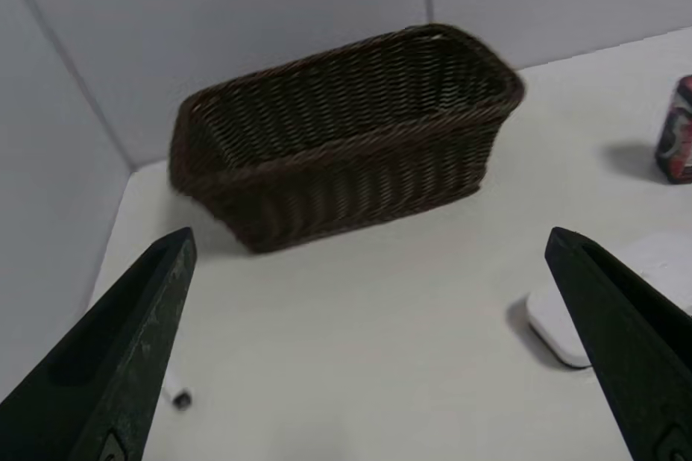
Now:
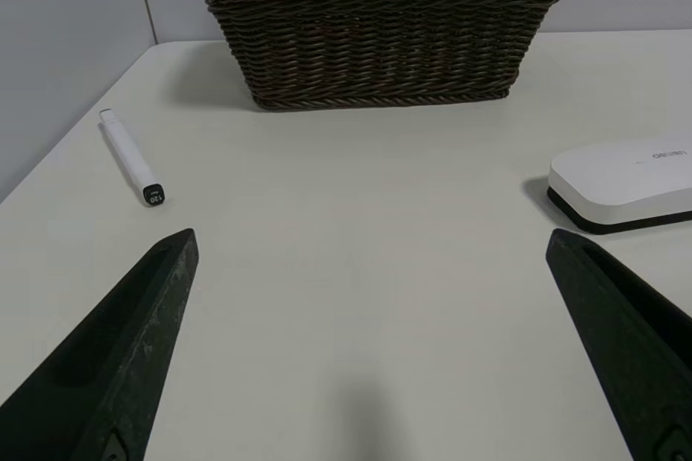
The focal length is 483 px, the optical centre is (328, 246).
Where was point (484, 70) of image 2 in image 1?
[453, 180]
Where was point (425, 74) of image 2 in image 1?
[398, 196]
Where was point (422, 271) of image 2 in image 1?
[438, 440]
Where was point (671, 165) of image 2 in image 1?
hidden
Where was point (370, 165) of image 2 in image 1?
[369, 311]
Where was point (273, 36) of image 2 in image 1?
[251, 205]
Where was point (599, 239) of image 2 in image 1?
[586, 372]
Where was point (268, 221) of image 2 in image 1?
[294, 403]
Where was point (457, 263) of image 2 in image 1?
[466, 424]
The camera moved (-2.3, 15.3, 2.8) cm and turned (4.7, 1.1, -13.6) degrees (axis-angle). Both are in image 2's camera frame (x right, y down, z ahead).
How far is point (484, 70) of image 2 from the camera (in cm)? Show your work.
Match in image 1: (453, 180)
Lens distortion: small
Without the rotation = (453, 180) rotated by (-4.7, -1.1, 13.6) degrees = (450, 250)
Shift in y = 250 - 70 = 180 px
Pixels from centre = 250 - 246 = 4 px
Depth = (focal length × move down - pixels from centre × move ahead) / shift = (483 × 15.3 - 4 × 2.8) / 180 = (7389.9 - 11.2) / 180 = 7378.7 / 180 = 41.0 cm
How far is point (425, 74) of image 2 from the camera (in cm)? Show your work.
Match in image 1: (398, 196)
Lens distortion: small
Without the rotation = (398, 196) rotated by (-4.7, -1.1, 13.6) degrees = (393, 252)
Shift in y = 252 - 74 = 178 px
Pixels from centre = 252 - 246 = 6 px
Depth = (focal length × move down - pixels from centre × move ahead) / shift = (483 × 15.3 - 6 × 2.8) / 178 = (7389.9 - 16.8) / 178 = 7373.1 / 178 = 41.4 cm
